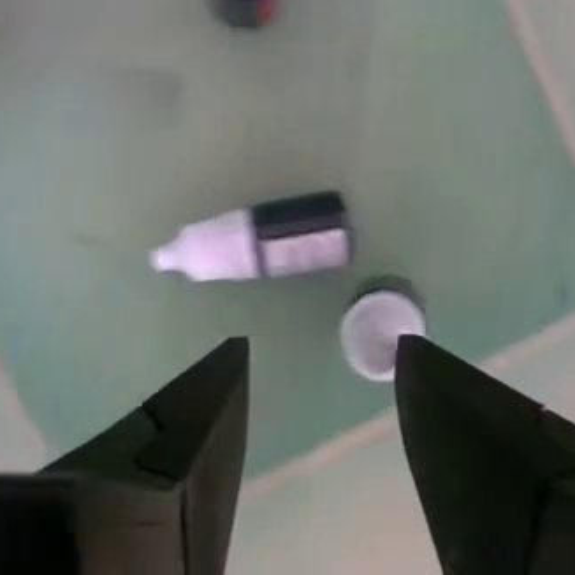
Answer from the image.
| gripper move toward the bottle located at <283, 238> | 1 centimetre to the left, 2 centimetres up and 3 centimetres forward |
